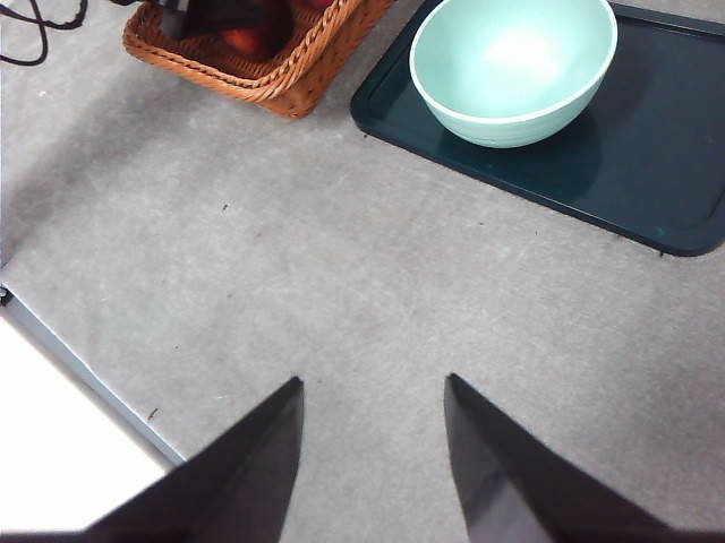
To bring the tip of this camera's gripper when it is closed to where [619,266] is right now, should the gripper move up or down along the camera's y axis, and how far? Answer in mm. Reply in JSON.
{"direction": "up", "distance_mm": 32}

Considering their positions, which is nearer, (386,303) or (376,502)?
(376,502)

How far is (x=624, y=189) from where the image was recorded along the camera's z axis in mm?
309

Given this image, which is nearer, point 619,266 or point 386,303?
point 619,266

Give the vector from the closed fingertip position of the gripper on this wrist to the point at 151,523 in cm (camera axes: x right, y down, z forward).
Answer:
(-3.0, 0.4, -5.5)

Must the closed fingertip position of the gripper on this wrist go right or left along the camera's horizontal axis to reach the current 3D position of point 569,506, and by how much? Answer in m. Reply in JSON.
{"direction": "right", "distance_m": 0.026}

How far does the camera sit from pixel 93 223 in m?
0.434

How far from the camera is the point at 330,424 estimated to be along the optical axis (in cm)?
30.4

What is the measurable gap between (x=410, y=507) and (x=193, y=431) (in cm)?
14.7

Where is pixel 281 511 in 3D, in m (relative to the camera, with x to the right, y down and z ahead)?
(-0.018, 0.049, 0.103)

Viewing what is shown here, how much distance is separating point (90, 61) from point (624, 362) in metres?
0.571

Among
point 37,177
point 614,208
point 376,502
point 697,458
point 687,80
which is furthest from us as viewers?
point 37,177

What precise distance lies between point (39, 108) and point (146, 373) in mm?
350

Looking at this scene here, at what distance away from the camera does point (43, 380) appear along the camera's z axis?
0.381 meters

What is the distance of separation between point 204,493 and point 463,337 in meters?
0.242

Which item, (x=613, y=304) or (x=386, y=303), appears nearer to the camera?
(x=613, y=304)

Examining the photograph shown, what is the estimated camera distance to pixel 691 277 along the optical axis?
0.281 m

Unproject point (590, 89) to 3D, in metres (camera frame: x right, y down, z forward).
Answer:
(0.120, -0.099, 0.282)

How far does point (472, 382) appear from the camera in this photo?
290 mm

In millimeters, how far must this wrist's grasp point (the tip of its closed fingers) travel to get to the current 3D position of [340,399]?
192

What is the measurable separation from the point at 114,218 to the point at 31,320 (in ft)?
0.339

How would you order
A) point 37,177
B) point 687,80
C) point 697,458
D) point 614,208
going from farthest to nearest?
point 37,177 → point 687,80 → point 614,208 → point 697,458

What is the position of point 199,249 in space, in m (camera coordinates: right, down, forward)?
(-0.130, -0.016, 0.389)

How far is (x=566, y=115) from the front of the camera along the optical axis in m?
0.293

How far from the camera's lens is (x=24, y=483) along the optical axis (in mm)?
347

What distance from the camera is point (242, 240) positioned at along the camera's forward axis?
381 mm

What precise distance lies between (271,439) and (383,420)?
21.1 cm
